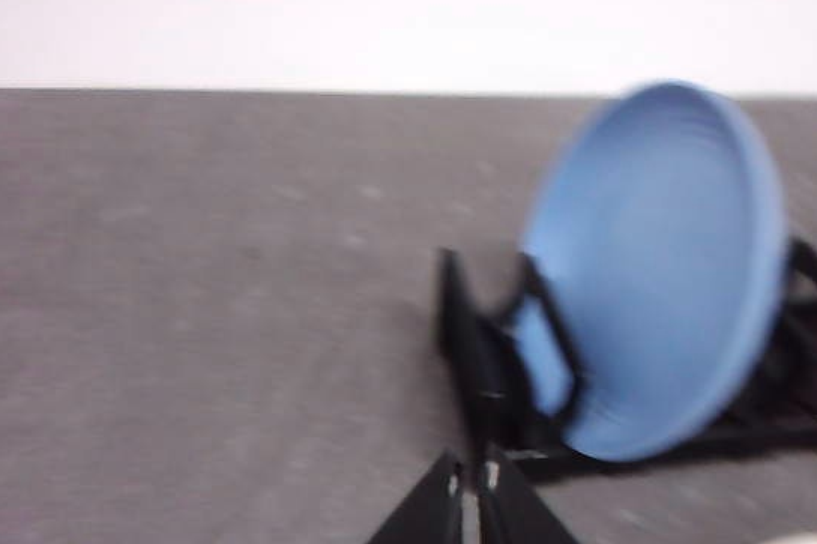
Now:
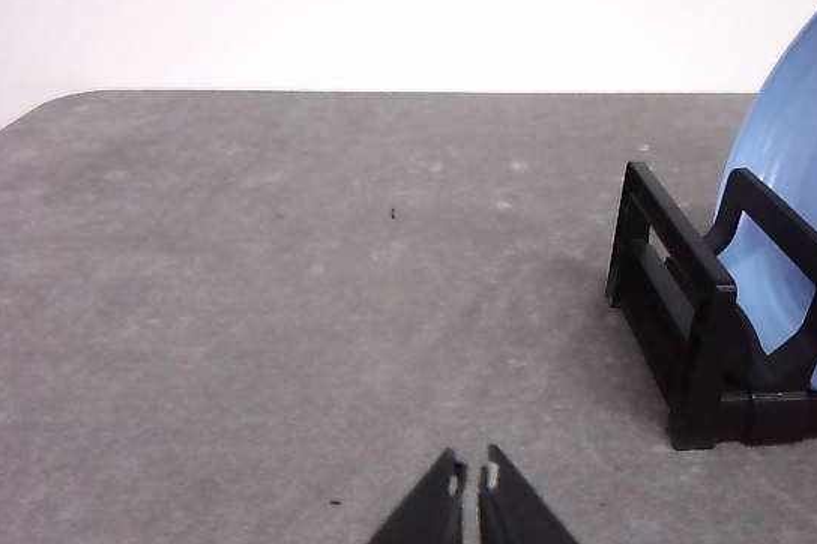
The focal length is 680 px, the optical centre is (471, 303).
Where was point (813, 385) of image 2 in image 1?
[571, 445]
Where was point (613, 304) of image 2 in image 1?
[439, 353]
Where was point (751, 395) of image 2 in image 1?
[526, 453]
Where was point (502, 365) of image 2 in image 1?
[345, 421]
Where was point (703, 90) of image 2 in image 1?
[547, 96]
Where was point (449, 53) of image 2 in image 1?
[309, 57]
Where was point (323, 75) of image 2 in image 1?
[182, 75]
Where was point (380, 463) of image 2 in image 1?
[241, 524]
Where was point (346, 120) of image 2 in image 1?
[207, 132]
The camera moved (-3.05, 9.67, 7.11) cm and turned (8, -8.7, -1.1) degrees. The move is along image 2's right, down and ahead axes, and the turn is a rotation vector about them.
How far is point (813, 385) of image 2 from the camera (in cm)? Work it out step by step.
Same point in image 1: (571, 445)
Lens distortion: small
Without the rotation = (571, 445) rotated by (-8, 8.7, 1.1) degrees = (683, 558)
Shift in y = 558 - 385 = 173 px
Pixels from centre = 558 - 303 = 255 px
Depth = (focal length · move down - pixels from centre · move ahead) / shift = (680 · 9.67 - 255 · 7.11) / 173 = (6575.6 - 1813.05) / 173 = 4762.55 / 173 = 27.5 cm
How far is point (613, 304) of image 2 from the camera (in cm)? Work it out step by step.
Same point in image 1: (439, 353)
Lens distortion: small
Without the rotation = (439, 353) rotated by (-8, 8.7, 1.1) degrees = (541, 451)
Shift in y = 451 - 304 = 147 px
Pixels from centre = 451 - 303 = 148 px
Depth = (focal length · move down - pixels from centre · move ahead) / shift = (680 · 9.67 - 148 · 7.11) / 147 = (6575.6 - 1052.28) / 147 = 5523.32 / 147 = 37.6 cm
